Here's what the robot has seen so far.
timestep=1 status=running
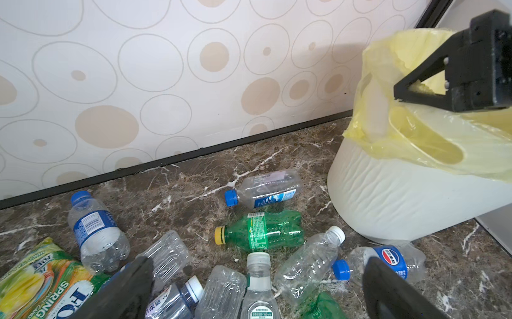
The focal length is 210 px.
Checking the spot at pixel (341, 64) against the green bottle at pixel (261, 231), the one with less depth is the green bottle at pixel (261, 231).
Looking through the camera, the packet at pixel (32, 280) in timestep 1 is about 34 cm away.
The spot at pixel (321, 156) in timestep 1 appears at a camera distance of 56 cm.
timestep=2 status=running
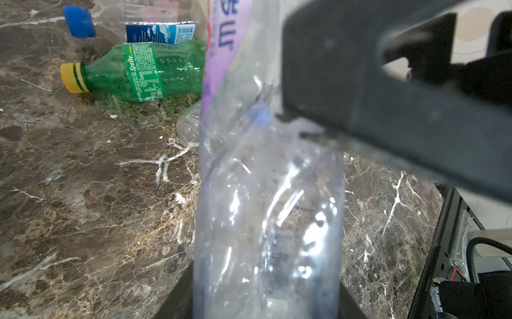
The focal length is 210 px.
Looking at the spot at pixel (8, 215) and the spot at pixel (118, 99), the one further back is the spot at pixel (118, 99).
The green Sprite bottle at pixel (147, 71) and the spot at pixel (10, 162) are 15 cm apart.
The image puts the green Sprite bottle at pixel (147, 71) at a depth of 23 cm.
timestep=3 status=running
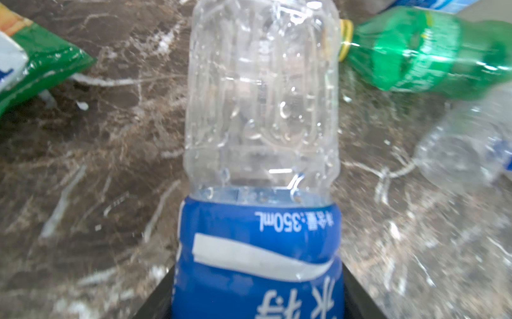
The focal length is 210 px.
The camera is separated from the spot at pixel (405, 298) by 19 cm.
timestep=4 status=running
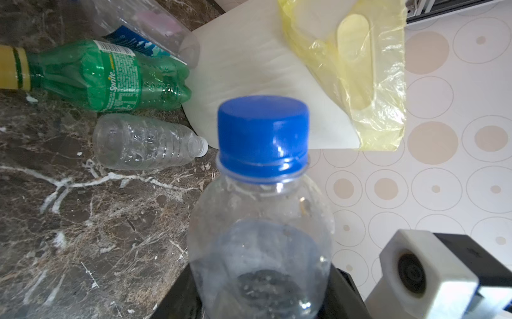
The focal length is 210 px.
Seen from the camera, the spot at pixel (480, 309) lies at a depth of 10 cm.
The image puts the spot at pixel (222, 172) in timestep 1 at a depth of 50 cm.
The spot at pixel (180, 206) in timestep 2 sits 25 cm from the camera.
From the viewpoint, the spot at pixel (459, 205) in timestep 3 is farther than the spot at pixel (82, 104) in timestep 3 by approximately 9 cm.
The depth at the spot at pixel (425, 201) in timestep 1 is 30 cm.
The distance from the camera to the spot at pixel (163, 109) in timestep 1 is 45 cm.
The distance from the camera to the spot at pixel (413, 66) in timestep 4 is 56 cm.
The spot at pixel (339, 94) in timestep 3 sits 20 cm from the camera.
